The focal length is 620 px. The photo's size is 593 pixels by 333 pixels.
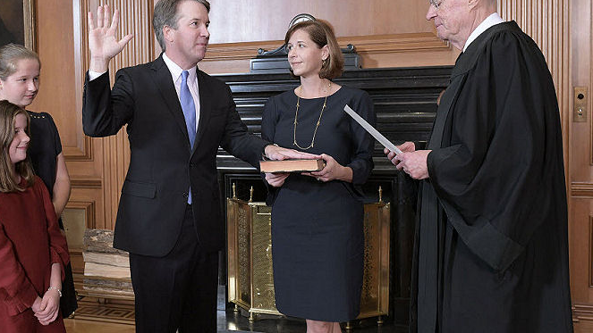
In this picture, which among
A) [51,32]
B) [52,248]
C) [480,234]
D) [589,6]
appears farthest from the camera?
[51,32]

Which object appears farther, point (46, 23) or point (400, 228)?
point (46, 23)

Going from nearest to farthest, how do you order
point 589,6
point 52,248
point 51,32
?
point 52,248
point 589,6
point 51,32

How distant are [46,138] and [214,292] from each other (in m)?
1.02

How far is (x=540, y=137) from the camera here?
2078mm

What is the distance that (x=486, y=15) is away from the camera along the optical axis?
91.2 inches

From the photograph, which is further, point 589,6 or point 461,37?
point 589,6

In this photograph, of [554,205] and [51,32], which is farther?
[51,32]

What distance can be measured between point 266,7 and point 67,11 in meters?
1.79

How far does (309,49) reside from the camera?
290 cm

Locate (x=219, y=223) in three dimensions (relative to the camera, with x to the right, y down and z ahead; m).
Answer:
(-0.33, 0.25, 2.65)

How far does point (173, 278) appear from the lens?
250 cm

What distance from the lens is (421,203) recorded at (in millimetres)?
2376

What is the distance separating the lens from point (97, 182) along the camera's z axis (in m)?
5.12

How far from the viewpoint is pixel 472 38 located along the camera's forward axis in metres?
2.30

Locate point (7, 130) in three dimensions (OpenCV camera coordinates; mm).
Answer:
(-1134, -140, 2387)

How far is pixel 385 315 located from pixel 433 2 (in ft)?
8.44

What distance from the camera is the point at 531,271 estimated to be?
2.15 metres

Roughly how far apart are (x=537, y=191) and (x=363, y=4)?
8.88ft

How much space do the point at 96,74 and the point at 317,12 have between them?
2634mm

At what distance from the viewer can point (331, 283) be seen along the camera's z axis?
2.83m

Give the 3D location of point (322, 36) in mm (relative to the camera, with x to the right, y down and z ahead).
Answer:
(123, -621, 2917)

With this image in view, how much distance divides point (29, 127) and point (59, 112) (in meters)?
2.88
